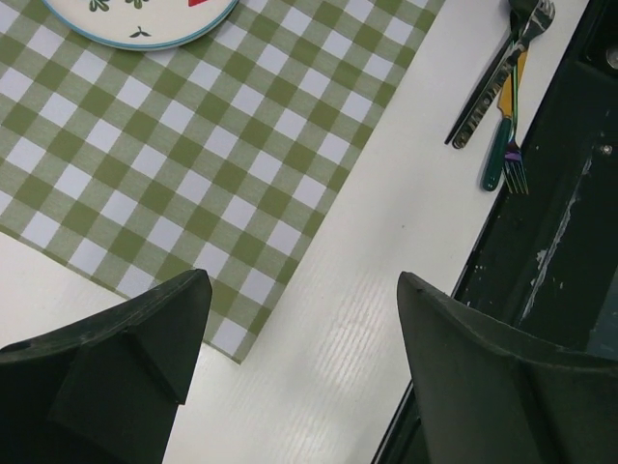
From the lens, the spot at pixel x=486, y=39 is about 16 in away.
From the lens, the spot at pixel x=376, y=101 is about 15 in away.
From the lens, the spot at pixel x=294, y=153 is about 14 in away.
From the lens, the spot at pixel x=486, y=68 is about 16 in away.
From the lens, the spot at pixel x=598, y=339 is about 14 in away.
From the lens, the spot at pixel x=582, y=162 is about 15 in away.
